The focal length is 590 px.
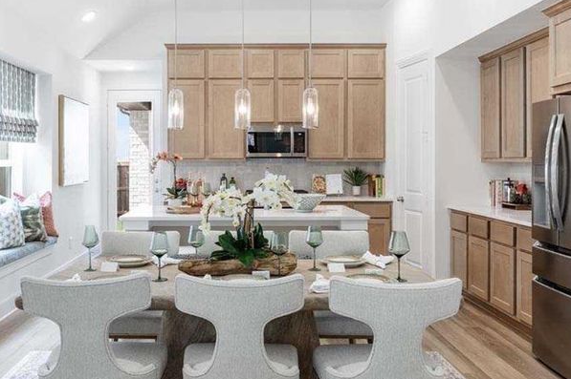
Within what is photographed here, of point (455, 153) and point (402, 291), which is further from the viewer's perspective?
point (455, 153)

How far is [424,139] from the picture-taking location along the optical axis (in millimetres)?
5868

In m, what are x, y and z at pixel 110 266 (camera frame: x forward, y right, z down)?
(2.99, -0.91, 0.40)

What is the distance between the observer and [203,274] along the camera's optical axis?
9.22ft

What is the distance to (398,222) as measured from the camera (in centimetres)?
648

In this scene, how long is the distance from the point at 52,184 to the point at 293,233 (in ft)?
10.5

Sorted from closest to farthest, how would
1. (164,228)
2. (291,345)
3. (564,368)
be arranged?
(291,345), (564,368), (164,228)

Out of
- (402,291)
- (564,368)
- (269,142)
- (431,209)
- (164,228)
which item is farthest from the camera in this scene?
(269,142)

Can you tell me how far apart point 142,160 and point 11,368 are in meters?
4.83

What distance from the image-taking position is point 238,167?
23.1 feet

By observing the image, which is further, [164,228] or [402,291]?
[164,228]

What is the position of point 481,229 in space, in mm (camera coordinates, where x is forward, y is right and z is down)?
(4949, 1577, 319)

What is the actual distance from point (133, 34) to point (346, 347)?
5376 mm

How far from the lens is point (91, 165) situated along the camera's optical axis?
762cm

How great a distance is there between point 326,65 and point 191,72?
156cm

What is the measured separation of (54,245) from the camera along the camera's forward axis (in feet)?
19.5

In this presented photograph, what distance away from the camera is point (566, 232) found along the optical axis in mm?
3491

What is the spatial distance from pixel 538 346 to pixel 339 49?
4.02 meters

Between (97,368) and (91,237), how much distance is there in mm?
859

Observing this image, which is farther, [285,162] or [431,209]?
[285,162]

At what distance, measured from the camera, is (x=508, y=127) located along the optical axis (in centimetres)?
514

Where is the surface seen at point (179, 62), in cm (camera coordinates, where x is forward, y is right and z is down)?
(665, -123, -147)

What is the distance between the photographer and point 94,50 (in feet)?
22.6
